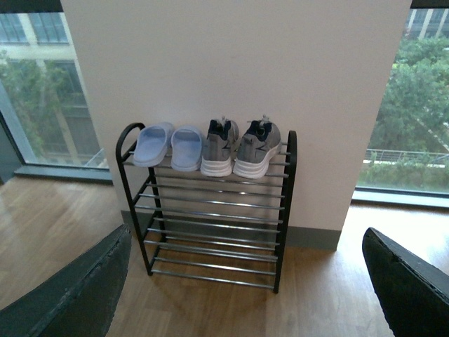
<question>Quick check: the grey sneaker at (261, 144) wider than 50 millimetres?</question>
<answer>Yes</answer>
